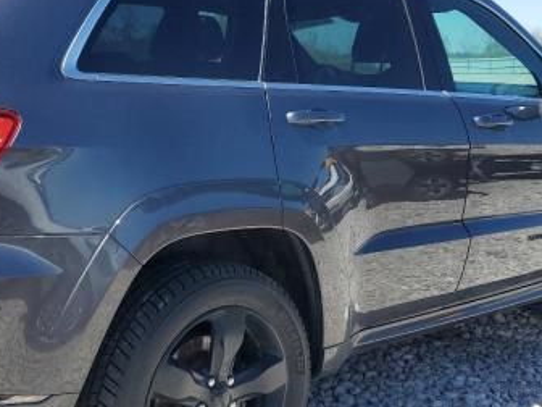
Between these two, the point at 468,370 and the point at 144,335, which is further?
the point at 468,370

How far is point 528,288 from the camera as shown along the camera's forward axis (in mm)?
3670

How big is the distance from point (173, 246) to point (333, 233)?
573mm

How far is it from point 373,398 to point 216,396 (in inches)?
50.2

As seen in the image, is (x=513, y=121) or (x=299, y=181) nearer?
(x=299, y=181)

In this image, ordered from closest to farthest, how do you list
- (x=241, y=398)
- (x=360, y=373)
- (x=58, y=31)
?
(x=58, y=31) < (x=241, y=398) < (x=360, y=373)

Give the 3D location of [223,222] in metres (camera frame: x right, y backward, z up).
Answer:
(-0.14, -2.21, -0.05)

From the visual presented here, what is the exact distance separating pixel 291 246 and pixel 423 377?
59.4 inches

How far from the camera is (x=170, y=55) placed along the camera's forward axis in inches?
87.9

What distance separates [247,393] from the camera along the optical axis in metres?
2.42

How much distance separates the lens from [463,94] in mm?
3205

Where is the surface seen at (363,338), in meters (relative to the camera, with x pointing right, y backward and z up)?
(0.34, -2.85, -0.50)

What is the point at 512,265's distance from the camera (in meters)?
3.47

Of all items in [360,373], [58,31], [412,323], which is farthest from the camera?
[360,373]

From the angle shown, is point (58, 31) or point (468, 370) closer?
point (58, 31)

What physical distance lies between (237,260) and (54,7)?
40.5 inches

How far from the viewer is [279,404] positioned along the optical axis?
8.31 ft

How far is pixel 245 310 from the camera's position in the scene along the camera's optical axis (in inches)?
93.6

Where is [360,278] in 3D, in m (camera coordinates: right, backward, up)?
(0.32, -2.72, -0.27)

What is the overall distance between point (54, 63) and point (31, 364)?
2.57 feet

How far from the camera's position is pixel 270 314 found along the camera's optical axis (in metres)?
2.42

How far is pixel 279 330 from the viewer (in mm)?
2463

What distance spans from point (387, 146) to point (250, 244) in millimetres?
631
